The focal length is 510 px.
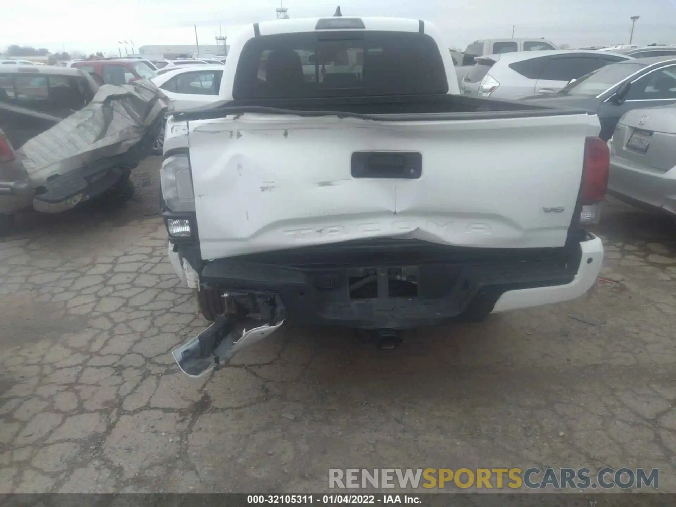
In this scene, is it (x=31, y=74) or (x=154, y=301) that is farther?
(x=31, y=74)

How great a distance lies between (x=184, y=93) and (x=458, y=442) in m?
8.93

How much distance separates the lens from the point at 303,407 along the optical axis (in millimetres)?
2787

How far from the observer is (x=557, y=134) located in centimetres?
225

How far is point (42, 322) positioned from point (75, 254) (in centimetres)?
146

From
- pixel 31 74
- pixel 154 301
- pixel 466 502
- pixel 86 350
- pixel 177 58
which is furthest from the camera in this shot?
pixel 177 58

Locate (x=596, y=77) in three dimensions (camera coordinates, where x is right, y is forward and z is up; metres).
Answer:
(3.70, 7.36, 2.52)

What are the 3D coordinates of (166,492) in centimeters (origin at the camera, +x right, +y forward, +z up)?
(-75, 225, -104)

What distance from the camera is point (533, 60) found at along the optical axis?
30.0 feet

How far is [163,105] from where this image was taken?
6.82 m

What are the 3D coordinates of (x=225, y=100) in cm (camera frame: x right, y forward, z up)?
(-80, 368, 109)

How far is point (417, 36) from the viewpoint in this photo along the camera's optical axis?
3779 millimetres

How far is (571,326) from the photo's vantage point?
358cm

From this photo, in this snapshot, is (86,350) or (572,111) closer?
(572,111)

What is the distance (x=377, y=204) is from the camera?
7.50 ft

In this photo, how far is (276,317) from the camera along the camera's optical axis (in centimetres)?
245

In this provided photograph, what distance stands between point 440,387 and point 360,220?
1.21m

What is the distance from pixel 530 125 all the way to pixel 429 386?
5.01 feet

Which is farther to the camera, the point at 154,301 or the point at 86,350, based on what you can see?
the point at 154,301

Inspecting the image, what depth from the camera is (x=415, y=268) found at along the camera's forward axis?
244 cm

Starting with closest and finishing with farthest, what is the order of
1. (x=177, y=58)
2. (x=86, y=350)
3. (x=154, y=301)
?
(x=86, y=350), (x=154, y=301), (x=177, y=58)

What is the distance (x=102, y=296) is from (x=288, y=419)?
2233 mm

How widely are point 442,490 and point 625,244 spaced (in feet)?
12.4
